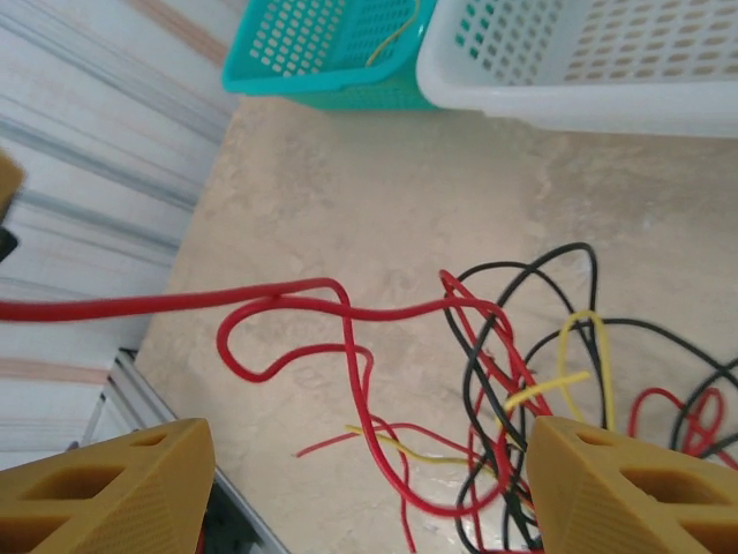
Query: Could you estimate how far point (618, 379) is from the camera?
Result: 264 mm, roughly.
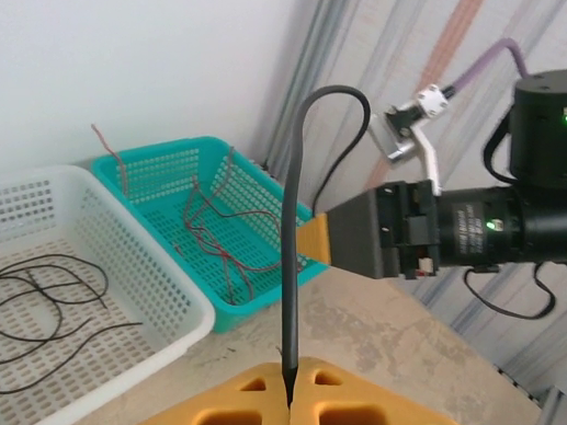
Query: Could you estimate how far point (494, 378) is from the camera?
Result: 705 mm, roughly.
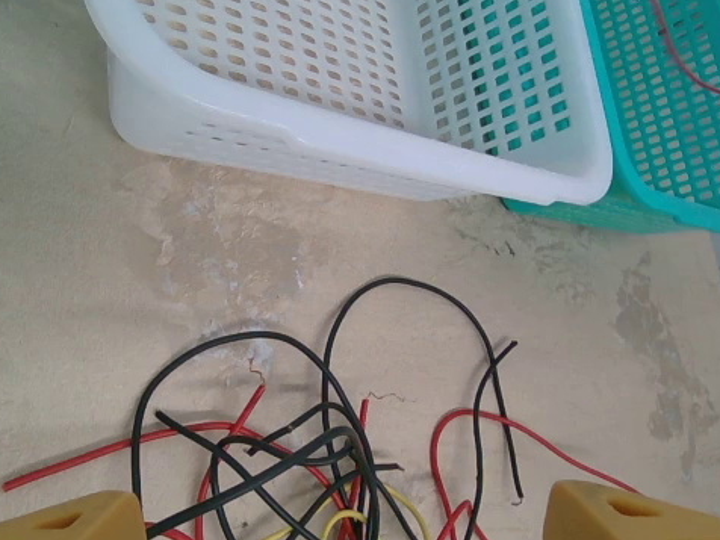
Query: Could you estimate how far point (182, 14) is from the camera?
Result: 295 mm, roughly.
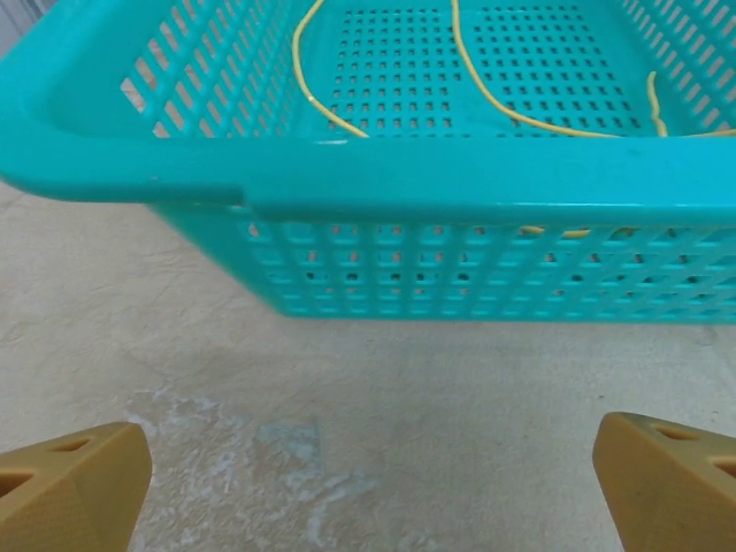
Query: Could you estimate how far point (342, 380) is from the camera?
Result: 161 mm, roughly.
